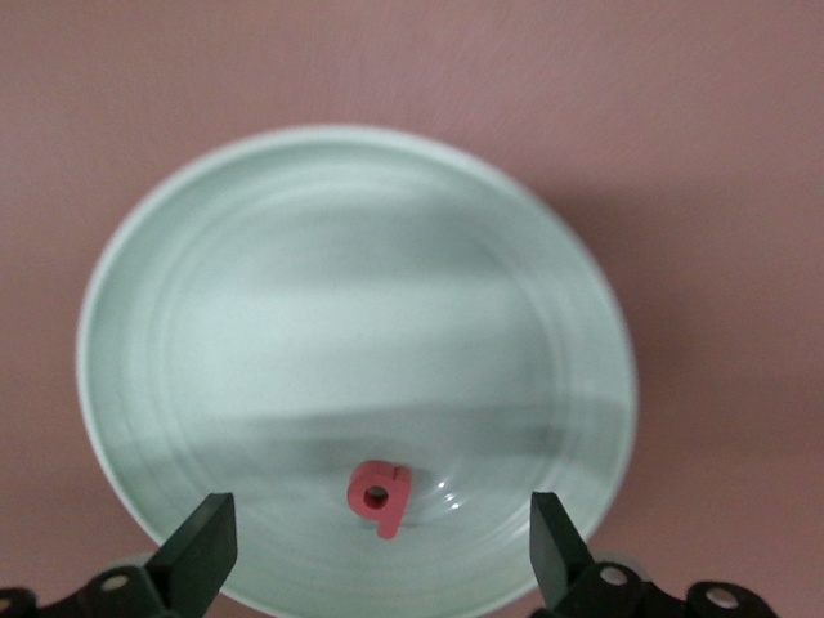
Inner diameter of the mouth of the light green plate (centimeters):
18
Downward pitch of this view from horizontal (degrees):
73
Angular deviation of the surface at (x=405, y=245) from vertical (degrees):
83
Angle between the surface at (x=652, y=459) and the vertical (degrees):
90
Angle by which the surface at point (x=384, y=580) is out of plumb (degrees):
57
